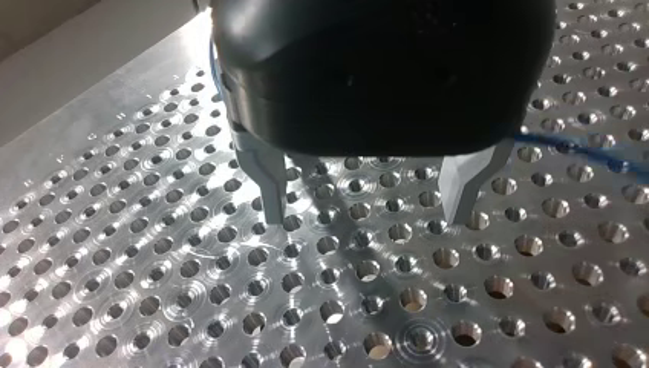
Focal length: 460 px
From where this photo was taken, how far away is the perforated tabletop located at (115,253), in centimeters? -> 20.2cm
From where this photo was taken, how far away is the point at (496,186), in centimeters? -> 18.3cm
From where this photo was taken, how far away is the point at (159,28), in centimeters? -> 191.4cm
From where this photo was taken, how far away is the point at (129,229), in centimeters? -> 21.0cm
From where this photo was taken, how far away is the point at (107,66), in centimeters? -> 178.2cm
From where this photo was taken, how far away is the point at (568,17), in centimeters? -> 24.1cm
